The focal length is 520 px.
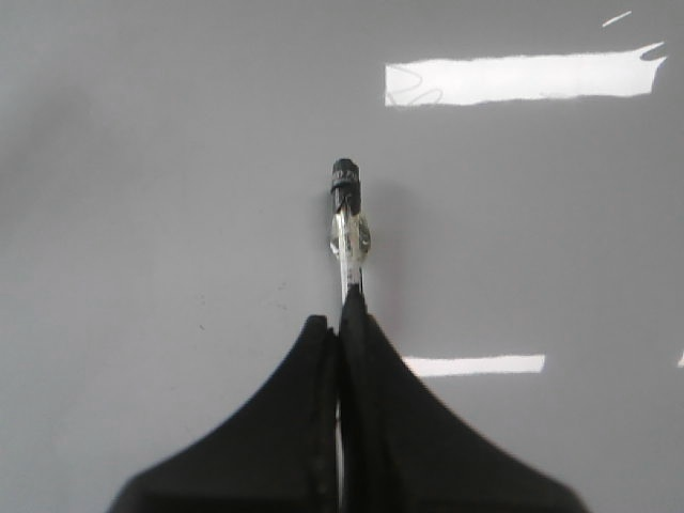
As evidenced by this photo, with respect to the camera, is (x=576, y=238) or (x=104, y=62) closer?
(x=576, y=238)

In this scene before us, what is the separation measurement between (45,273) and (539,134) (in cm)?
39.3

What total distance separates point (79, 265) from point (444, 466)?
38.4 cm

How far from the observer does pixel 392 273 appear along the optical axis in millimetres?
387

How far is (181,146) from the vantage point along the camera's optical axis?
421mm

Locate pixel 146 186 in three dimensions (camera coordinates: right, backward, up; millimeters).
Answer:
(-152, -409, 36)

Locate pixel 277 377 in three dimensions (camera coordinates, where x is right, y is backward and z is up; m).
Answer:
(-0.012, -0.092, -0.026)

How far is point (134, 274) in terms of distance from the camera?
0.386 m

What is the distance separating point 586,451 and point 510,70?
0.298 meters

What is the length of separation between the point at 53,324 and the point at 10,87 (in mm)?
209

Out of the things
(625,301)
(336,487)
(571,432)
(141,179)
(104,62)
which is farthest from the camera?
(104,62)

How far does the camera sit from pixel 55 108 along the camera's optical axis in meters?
0.432

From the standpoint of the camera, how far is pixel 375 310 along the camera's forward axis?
37.8 centimetres

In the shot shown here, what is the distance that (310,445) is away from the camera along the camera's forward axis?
0.223 ft

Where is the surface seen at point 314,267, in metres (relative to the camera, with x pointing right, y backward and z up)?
(-0.021, -0.388, -0.026)

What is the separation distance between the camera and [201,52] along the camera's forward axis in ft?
1.474

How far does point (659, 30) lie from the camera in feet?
1.499

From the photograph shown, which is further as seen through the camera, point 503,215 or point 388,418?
point 503,215

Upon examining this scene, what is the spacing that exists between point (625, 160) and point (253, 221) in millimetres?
296

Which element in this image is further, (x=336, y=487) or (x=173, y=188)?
(x=173, y=188)

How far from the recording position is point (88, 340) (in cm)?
37.1

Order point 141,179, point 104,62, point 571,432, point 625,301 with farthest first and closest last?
point 104,62
point 141,179
point 625,301
point 571,432

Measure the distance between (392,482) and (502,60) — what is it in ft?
1.450
